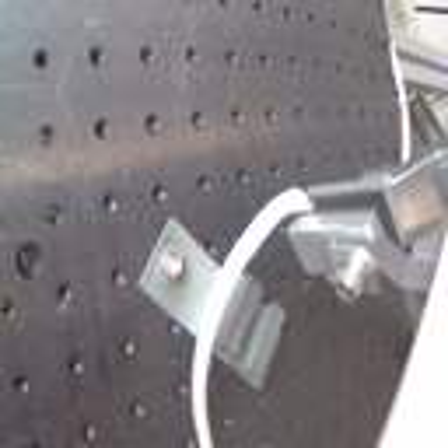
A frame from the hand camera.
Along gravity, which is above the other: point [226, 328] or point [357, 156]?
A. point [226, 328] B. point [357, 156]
A.
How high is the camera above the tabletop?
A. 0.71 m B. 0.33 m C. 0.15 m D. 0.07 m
C.
